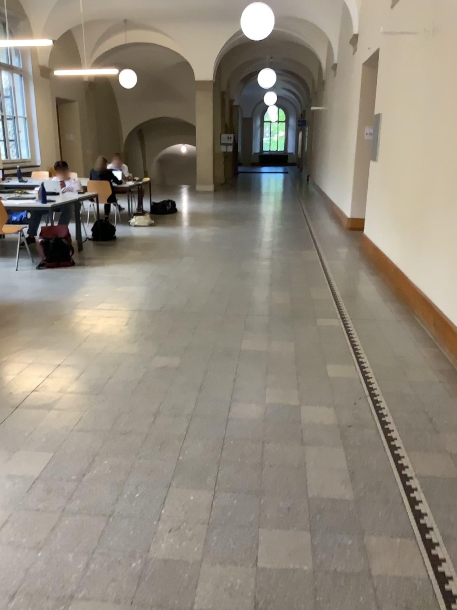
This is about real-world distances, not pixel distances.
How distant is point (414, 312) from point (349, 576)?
3.10 metres

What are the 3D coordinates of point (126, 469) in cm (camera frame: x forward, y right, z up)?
(236, -47, -80)

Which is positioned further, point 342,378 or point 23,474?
point 342,378

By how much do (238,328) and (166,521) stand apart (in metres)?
2.33

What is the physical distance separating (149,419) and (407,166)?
3.58 metres

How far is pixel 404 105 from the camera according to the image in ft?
16.0

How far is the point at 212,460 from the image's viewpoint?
8.02 feet

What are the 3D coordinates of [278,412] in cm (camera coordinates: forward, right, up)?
(290, 29, -65)

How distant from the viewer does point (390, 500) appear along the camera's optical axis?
7.13 ft

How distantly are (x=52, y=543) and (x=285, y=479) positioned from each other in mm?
1010

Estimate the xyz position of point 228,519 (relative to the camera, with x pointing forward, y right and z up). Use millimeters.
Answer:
(2043, 4, -891)

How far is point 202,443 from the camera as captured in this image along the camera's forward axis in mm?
2588

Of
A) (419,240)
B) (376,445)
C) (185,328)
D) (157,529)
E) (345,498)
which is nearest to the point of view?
(157,529)

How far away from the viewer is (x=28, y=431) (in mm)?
2664

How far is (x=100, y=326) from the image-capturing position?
4250 millimetres

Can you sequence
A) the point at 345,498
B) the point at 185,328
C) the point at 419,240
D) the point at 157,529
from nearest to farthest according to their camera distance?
the point at 157,529 → the point at 345,498 → the point at 185,328 → the point at 419,240

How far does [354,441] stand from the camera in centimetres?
261

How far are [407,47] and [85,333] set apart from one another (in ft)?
12.7

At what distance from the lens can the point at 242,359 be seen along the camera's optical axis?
11.9ft

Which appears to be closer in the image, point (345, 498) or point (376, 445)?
point (345, 498)

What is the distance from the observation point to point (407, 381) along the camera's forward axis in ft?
10.8

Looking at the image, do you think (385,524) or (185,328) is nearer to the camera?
(385,524)

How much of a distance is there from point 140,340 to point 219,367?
2.56ft
